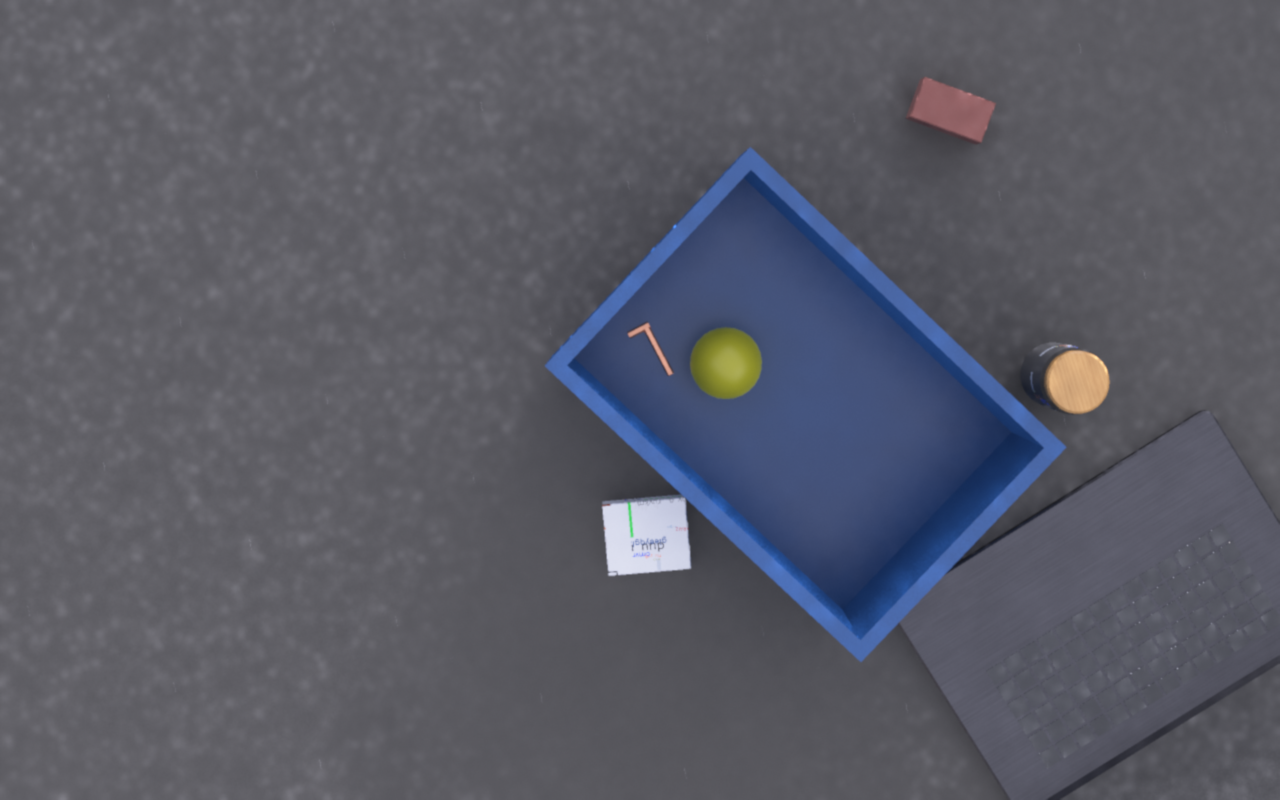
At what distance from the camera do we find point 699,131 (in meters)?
2.087

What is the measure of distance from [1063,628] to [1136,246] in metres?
0.368

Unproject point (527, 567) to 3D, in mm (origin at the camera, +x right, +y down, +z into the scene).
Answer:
(-107, 159, 2114)

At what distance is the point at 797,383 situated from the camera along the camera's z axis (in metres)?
2.100

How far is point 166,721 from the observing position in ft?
6.963

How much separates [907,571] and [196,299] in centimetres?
71.1

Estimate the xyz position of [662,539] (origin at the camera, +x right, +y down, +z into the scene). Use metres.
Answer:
(0.021, 0.131, 2.084)

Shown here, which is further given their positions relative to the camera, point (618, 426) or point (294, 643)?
point (294, 643)

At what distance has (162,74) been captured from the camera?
2.081m

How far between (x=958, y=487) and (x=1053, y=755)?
27.1 cm

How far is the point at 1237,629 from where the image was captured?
2.109 meters

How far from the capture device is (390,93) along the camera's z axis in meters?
2.083

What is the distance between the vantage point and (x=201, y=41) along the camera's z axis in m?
2.079

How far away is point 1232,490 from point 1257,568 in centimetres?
7.8

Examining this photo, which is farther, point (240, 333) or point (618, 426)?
point (240, 333)

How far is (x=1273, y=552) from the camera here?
6.903 feet
